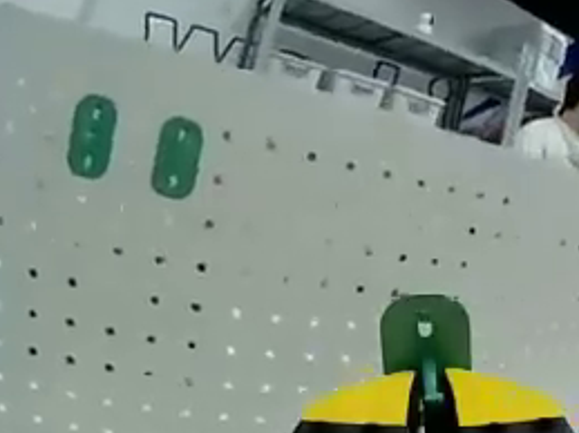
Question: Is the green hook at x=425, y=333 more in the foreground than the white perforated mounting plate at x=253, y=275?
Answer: yes

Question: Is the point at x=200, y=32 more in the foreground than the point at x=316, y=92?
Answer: no

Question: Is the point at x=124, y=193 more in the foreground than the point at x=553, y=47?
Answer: yes

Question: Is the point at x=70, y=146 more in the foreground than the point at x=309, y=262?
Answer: yes

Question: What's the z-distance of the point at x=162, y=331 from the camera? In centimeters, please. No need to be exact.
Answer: 28 centimeters

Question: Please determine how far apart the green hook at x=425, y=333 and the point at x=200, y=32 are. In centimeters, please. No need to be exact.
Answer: 265 centimeters

